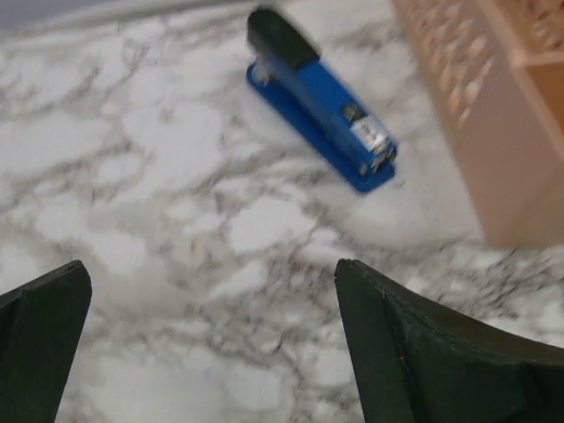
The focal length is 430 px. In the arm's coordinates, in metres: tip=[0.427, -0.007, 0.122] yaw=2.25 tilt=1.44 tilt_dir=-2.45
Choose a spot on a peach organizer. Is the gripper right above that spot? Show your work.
Peach organizer: pixel (487, 16)
Where the gripper would land: (247, 353)
Offset right in the image ≈ 0.147 m
Offset up in the image ≈ 0.150 m
Image right, in the arm's axes = (cos(yaw), sin(yaw)) = (cos(2.25), sin(2.25)) = (-0.628, 0.778)
Image up, in the arm's axes = (-sin(yaw), cos(yaw)) = (-0.778, -0.628)
Move = offset right × image right + offset up × image up = 0.147 × (-0.628, 0.778) + 0.150 × (-0.778, -0.628) = (-0.209, 0.020) m
Target = tip + move = (0.427, -0.007) + (-0.209, 0.020) = (0.218, 0.013) m
Distance to move = √((-0.209)² + 0.020²) = 0.210 m
Lined up (within 0.02 m)? 0.210 ≥ 0.02, so no
